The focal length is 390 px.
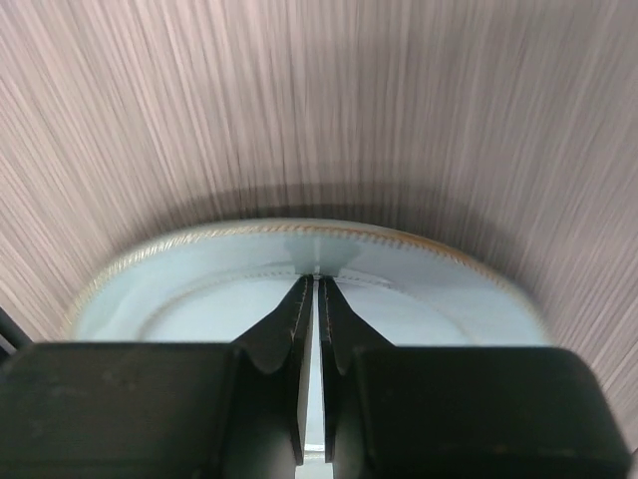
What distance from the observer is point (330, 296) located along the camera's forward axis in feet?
0.40

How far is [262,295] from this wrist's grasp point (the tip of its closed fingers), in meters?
0.02

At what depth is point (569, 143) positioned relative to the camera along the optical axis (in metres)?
0.12

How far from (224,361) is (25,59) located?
0.12m

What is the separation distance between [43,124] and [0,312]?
118mm

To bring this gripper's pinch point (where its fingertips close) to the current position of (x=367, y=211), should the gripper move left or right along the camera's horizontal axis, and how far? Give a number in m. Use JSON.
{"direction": "right", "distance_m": 0.019}

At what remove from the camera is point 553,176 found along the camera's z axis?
0.417ft

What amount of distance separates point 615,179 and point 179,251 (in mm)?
150

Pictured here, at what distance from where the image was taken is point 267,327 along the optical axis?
0.309ft

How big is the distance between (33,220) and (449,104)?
15.3 cm

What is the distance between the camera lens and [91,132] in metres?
0.12

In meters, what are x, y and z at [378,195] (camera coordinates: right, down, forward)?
(0.020, -0.015, 0.134)

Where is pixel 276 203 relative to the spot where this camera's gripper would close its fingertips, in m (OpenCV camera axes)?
(-0.013, -0.031, -0.012)

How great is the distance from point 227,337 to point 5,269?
0.324ft

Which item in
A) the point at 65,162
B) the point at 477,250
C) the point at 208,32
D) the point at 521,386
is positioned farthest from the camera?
the point at 477,250

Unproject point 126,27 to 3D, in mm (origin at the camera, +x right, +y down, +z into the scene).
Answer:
(-51, -56, 102)

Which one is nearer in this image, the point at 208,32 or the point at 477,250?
the point at 208,32

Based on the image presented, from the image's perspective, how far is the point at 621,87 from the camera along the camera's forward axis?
10.8 centimetres

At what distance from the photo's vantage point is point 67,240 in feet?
0.50

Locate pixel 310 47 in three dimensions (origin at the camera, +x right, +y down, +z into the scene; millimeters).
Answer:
(-3, -51, 103)

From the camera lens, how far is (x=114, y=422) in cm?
3.0

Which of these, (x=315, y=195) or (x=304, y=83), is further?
(x=315, y=195)

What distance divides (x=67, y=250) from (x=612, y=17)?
0.20m

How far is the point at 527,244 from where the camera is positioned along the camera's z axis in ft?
0.48

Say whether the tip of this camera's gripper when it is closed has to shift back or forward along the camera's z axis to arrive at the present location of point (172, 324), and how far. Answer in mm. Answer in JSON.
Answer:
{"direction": "forward", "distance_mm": 24}

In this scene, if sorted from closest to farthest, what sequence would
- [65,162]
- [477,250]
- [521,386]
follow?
[521,386] < [65,162] < [477,250]
